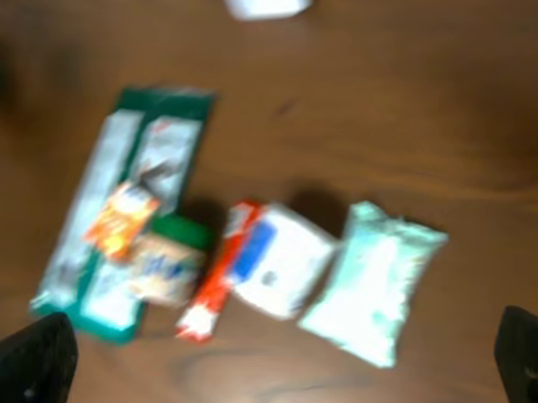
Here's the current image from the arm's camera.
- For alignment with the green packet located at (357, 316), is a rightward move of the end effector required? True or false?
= True
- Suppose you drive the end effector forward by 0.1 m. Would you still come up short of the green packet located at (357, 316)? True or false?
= True
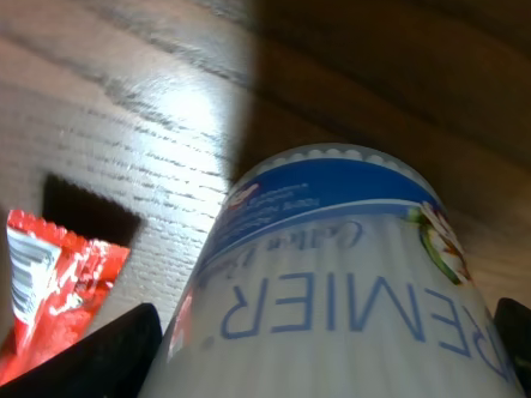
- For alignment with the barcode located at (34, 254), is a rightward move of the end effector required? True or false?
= False
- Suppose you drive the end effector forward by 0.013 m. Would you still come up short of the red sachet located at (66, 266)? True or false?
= True
